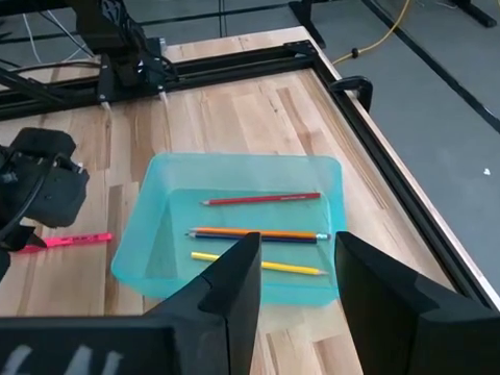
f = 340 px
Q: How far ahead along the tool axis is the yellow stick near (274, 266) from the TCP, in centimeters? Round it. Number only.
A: 27
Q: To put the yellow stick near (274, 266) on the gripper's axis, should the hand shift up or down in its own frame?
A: down
